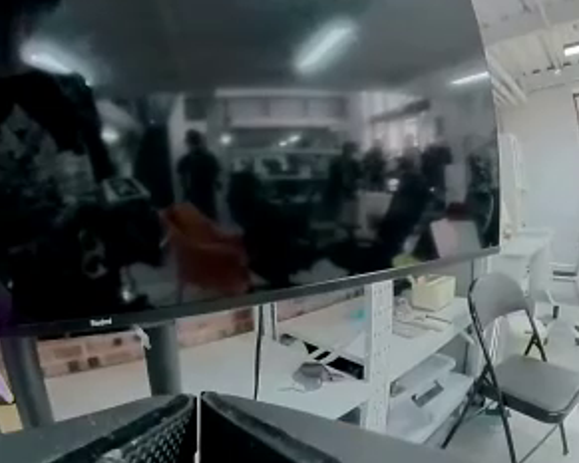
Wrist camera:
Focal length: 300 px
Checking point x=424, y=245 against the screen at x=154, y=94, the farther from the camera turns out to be point x=424, y=245.
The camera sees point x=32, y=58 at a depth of 0.183 meters.
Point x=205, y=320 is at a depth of 1.212 meters.
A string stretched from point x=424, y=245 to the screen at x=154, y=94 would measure 0.373 meters.
